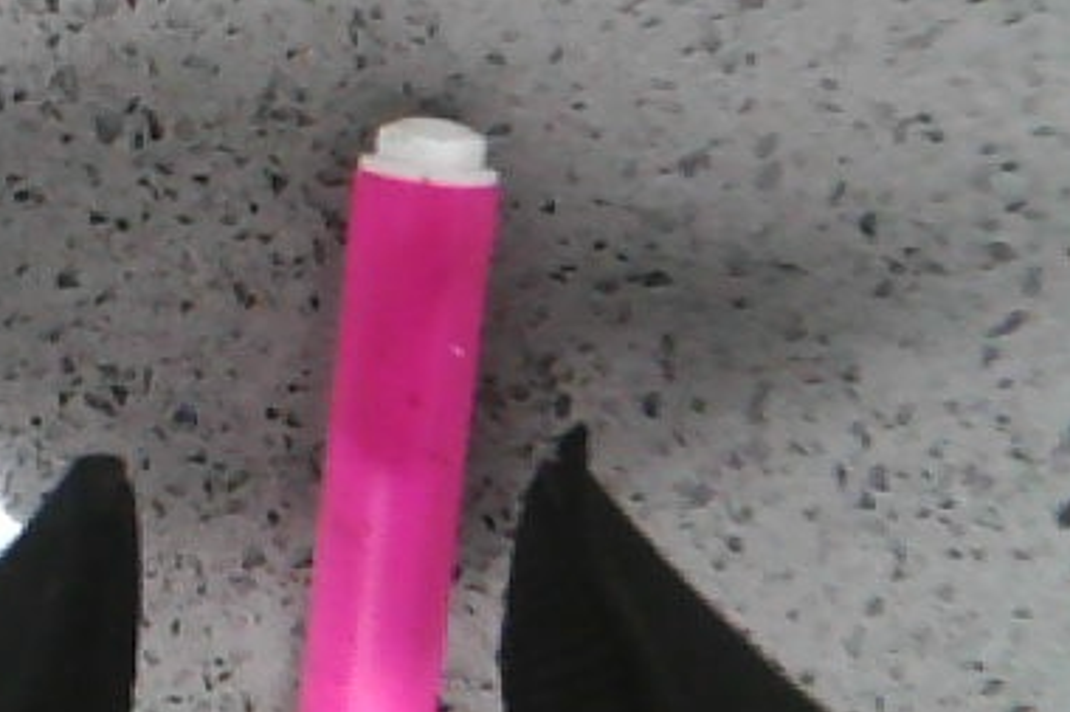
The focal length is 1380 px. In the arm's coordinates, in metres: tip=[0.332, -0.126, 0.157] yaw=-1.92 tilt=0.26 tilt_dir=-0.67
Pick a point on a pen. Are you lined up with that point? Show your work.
Pen: pixel (401, 502)
Going straight down, the gripper lands at: (292, 403)
Gap right in the picture ≈ 0.011 m
Gap up in the picture ≈ -0.008 m
Picture right, in the arm's axes = (cos(yaw), sin(yaw)) = (cos(-1.92), sin(-1.92)) = (-0.342, -0.940)
Picture up, in the arm's axes = (-sin(yaw), cos(yaw)) = (0.940, -0.342)
Move = gap right × picture right + gap up × picture up = 0.011 × (-0.342, -0.940) + (-0.008) × (0.940, -0.342) = (-0.011, -0.008) m
Target = tip + move = (0.332, -0.126) + (-0.011, -0.008) = (0.321, -0.134) m
Distance to move = √((-0.011)² + (-0.008)²) = 0.014 m
Lined up (within 0.02 m)? 0.014 < 0.02, so yes
